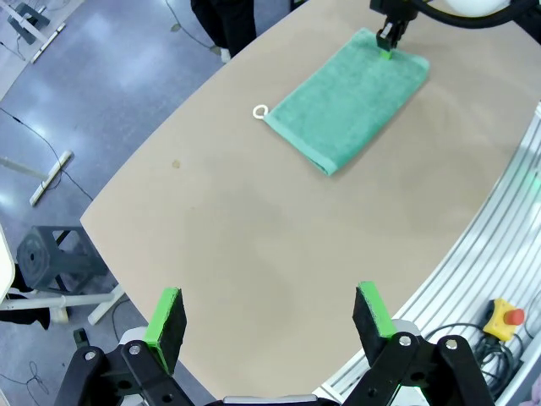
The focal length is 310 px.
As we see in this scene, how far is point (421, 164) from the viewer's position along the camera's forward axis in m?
0.523

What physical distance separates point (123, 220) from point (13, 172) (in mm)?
2197

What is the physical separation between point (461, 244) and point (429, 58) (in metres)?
0.425

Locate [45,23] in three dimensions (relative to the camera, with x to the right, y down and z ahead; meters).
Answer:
(-2.351, -1.935, 2.133)

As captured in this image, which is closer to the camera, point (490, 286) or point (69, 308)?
point (490, 286)

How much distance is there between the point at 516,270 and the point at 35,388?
278.3 centimetres

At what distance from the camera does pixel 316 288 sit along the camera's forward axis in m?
0.512

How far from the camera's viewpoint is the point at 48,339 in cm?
154.6

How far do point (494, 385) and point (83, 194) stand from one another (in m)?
2.133

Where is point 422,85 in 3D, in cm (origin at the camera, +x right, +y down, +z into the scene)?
(31.8, -25.9, 55.3)

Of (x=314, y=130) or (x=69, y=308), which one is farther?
(x=69, y=308)

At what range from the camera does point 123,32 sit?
1918 millimetres

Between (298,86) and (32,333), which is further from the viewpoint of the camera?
(32,333)

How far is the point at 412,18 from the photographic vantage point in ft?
1.452

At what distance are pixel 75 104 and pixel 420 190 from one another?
228.0 cm

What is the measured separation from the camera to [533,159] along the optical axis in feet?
1.991

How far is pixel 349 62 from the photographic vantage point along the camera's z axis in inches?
23.03

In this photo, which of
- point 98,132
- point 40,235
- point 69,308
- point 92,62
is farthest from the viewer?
point 92,62

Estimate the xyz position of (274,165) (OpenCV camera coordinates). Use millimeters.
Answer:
(7, -80, 566)

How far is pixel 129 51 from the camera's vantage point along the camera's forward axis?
1853mm

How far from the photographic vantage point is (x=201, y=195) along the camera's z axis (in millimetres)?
578

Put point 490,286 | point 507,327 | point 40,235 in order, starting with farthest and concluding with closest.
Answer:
point 40,235
point 490,286
point 507,327

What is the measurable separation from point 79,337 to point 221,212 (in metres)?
1.586
